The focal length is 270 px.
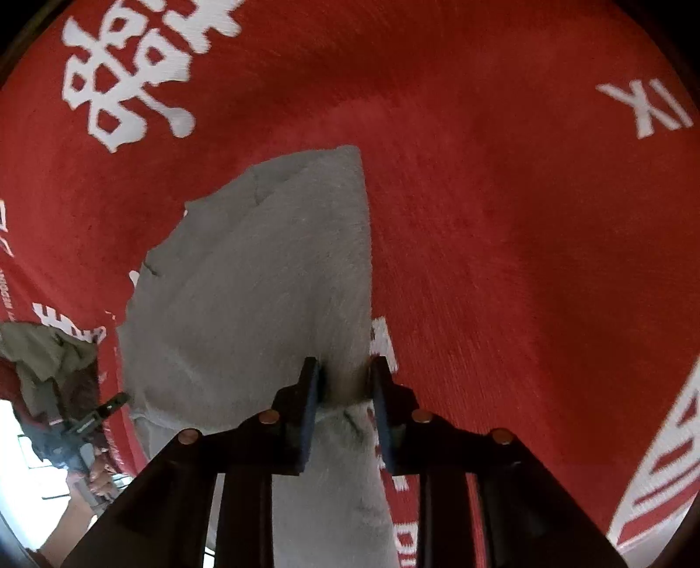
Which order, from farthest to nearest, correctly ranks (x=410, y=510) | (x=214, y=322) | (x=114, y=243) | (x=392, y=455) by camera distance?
1. (x=114, y=243)
2. (x=214, y=322)
3. (x=410, y=510)
4. (x=392, y=455)

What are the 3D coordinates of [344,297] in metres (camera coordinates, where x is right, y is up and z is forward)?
(0.001, 0.000, 0.137)

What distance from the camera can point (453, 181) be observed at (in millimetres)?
129

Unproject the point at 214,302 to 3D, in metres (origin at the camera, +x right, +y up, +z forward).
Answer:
(-0.097, -0.003, 0.187)

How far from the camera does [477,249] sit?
124 mm

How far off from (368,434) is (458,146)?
0.540 ft

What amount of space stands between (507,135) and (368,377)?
151 mm

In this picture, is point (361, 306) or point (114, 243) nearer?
point (361, 306)

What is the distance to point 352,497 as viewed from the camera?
0.12 meters

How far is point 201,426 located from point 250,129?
23.9cm

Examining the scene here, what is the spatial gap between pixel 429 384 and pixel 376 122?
0.15m

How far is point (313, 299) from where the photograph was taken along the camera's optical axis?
0.481 ft

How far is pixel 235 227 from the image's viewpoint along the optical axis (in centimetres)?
18.4

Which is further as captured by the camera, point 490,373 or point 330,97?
point 330,97

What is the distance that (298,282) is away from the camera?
153 millimetres

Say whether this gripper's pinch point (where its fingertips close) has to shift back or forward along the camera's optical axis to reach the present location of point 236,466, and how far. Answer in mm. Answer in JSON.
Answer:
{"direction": "back", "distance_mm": 70}

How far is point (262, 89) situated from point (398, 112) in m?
0.10

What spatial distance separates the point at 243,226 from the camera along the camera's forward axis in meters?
0.18

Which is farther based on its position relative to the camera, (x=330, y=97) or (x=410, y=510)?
(x=330, y=97)

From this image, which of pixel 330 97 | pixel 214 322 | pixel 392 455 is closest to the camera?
pixel 392 455

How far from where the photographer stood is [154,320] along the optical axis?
23.5 cm

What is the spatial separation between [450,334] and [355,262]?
6.1 centimetres

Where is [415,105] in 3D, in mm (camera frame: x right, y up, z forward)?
(45, 119, 132)

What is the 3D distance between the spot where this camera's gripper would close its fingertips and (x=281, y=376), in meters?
0.04

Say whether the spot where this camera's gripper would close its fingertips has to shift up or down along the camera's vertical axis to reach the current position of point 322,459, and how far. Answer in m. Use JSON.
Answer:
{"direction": "down", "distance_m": 0.052}

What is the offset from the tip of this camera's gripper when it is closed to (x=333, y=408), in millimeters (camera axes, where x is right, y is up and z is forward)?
(-6, -18, -4)

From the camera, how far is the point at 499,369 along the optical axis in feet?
0.37
